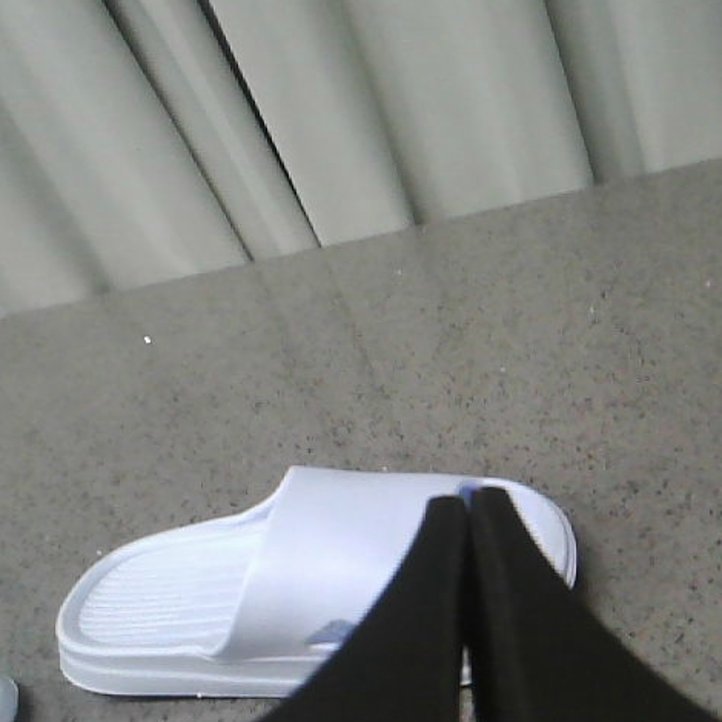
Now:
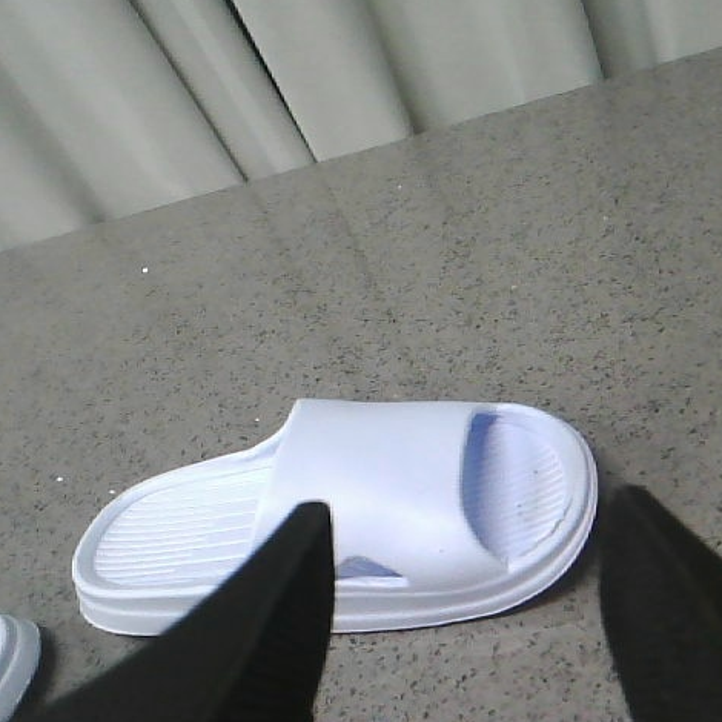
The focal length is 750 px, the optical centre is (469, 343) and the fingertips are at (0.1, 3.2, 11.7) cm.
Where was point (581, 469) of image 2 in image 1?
[561, 544]
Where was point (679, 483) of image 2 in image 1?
[655, 561]
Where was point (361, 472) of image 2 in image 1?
[349, 538]
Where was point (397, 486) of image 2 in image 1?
[382, 552]
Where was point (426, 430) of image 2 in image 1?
[413, 500]
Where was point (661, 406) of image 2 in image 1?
[639, 487]
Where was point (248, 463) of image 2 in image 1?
[237, 527]
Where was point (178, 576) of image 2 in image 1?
[162, 636]
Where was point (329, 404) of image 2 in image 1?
[321, 473]
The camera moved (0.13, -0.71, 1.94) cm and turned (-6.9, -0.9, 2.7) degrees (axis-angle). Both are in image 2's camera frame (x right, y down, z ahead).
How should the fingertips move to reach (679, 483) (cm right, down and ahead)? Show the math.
Same point in image 1: (655, 561)
Lens distortion: small
Without the rotation = (655, 561) rotated by (6.9, 0.9, -2.7) degrees = (670, 458)
Shift in y = 458 - 483 = -25 px
Pixels from centre = 458 - 343 = 115 px
Depth = (focal length * move down - pixels from centre * move ahead) / shift = (750 * (-0.71) - 115 * 1.94) / (-25) = (-532.5 - 223.1) / (-25) = -755.6 / (-25) = 30.2 cm
Right of the camera = (x - centre x) * depth / focal length = (679 - 469) * 30.2 / 750 = 8.5 cm
Down from the camera = (y - centre y) * depth / focal length = (483 - 343) * 30.2 / 750 = 5.6 cm
From the fingertips = (right, down, depth) - fingertips = (8.5, 5.6, 30.2) - (0.1, 3.2, 11.7) = (8.4, 2.4, 18.5) cm
Would closing now pinch that exact spot? no
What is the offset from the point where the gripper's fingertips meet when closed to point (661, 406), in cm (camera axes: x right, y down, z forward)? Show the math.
Same point in image 1: (639, 487)
Lens distortion: small
Without the rotation = (639, 487) rotated by (6.9, 0.9, -2.7) degrees = (653, 387)
Shift in y = 387 - 406 = -19 px
Pixels from centre = 387 - 343 = 44 px
Depth = (focal length * move down - pixels from centre * move ahead) / shift = (750 * (-0.71) - 44 * 1.94) / (-19) = (-532.5 - 85.36) / (-19) = -617.86 / (-19) = 32.5 cm
Right of the camera = (x - centre x) * depth / focal length = (661 - 469) * 32.5 / 750 = 8.3 cm
Down from the camera = (y - centre y) * depth / focal length = (406 - 343) * 32.5 / 750 = 2.7 cm
From the fingertips = (right, down, depth) - fingertips = (8.3, 2.7, 32.5) - (0.1, 3.2, 11.7) = (8.2, -0.5, 20.8) cm
Would closing now pinch that exact spot? no
